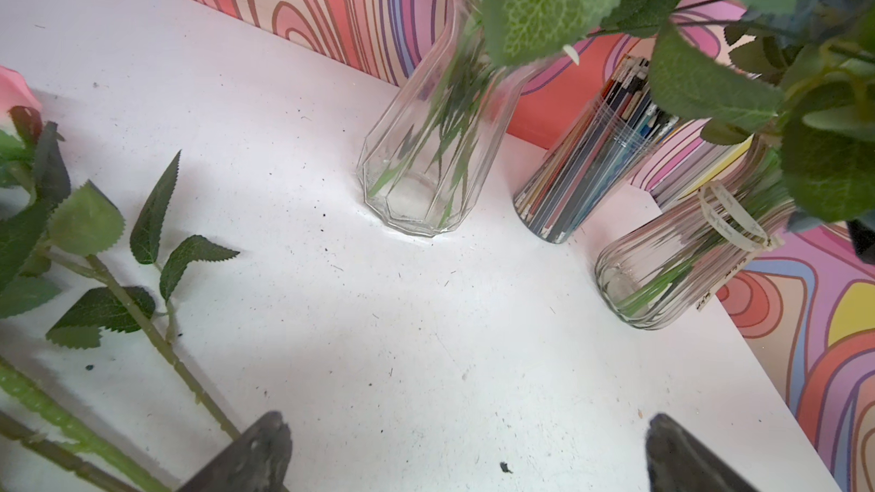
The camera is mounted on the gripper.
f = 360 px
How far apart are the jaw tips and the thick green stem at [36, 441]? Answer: Around 18.1cm
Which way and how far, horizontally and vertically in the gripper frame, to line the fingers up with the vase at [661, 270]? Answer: 20.5cm right and 11.5cm down
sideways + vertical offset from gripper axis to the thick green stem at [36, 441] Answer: 17.1cm left and 5.0cm down
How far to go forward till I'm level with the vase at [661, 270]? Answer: Around 24.9cm
